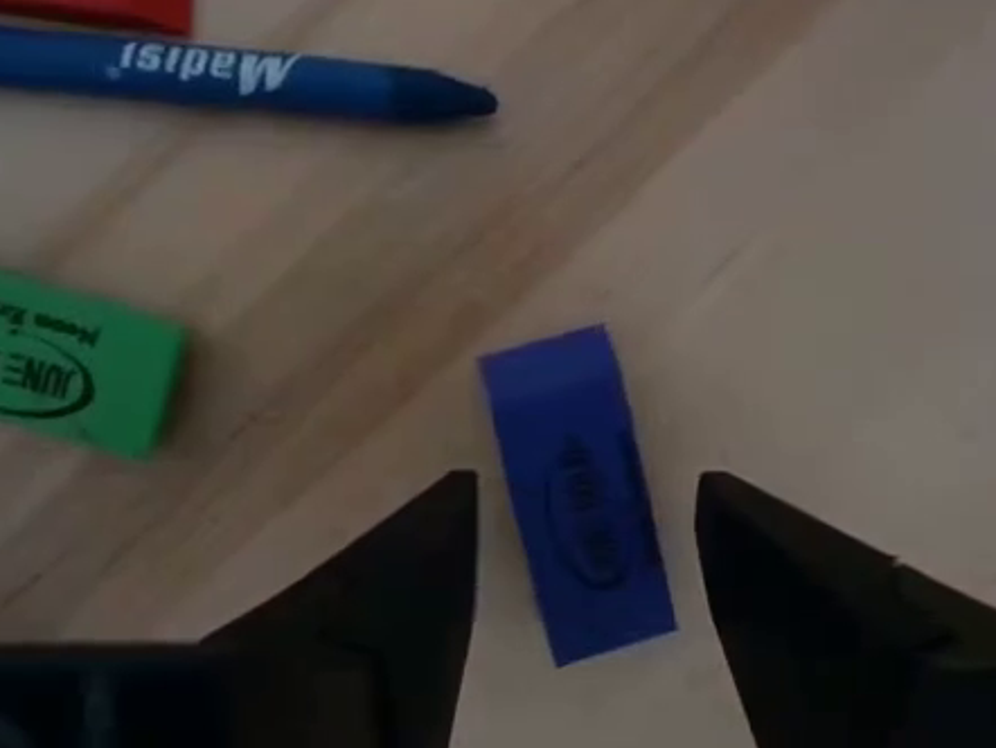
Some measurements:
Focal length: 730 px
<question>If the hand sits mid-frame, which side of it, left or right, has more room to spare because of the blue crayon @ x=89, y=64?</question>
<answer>right</answer>
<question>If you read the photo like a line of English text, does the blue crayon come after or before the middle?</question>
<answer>before</answer>
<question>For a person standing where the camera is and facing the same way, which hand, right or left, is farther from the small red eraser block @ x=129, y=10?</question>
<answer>right</answer>
